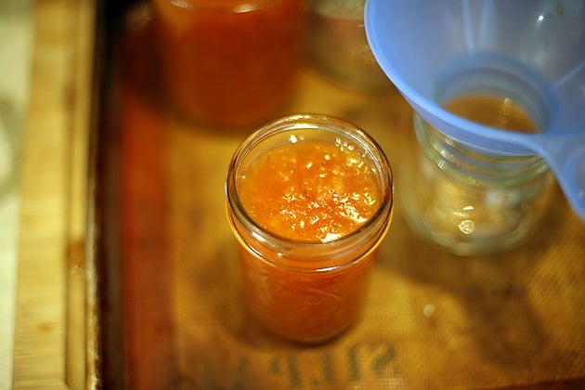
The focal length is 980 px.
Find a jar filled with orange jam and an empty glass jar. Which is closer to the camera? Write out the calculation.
Jar filled with orange jam: pixel (307, 221), depth ~ 40.9 cm
Empty glass jar: pixel (473, 193), depth ~ 48.3 cm
Compare the depths: 40.9 < 48.3
Answer: jar filled with orange jam
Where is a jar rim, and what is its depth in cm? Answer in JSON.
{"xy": [314, 246], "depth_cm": 38.8}
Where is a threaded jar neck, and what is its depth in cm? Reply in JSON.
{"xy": [476, 160], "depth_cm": 45.7}
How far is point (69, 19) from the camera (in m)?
0.514
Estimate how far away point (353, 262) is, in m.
0.407
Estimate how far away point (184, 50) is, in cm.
48.9
